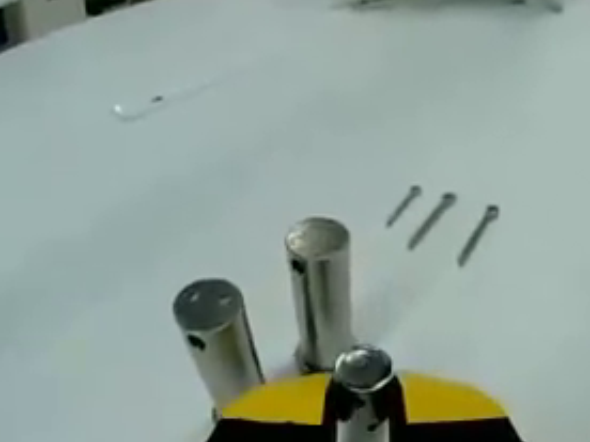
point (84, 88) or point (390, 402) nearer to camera Point (390, 402)
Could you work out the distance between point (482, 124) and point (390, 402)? 0.280 m
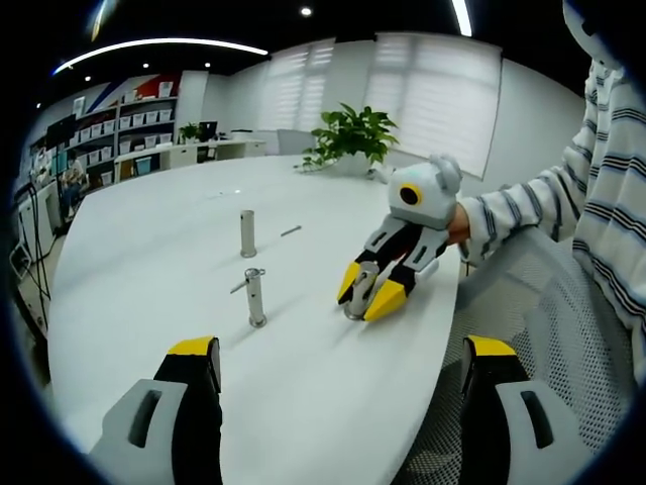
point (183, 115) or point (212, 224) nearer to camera Point (212, 224)
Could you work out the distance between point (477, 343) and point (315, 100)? 3.554 m
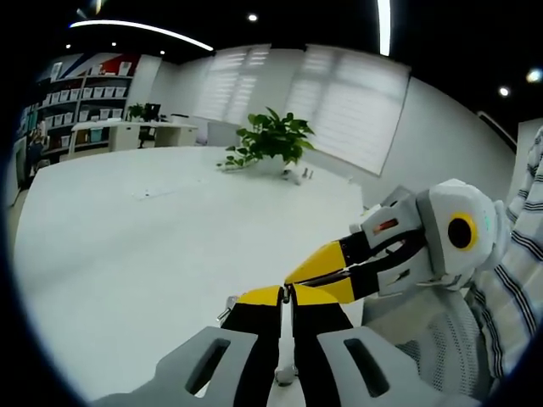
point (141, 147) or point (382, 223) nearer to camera Point (382, 223)
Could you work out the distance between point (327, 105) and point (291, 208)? 2.252 m
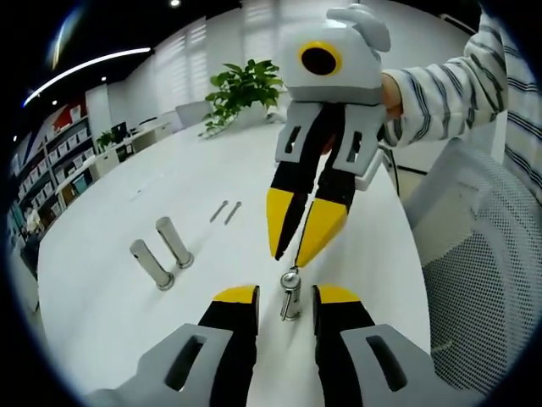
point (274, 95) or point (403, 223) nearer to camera Point (403, 223)
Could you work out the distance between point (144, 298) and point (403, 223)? 0.370 m
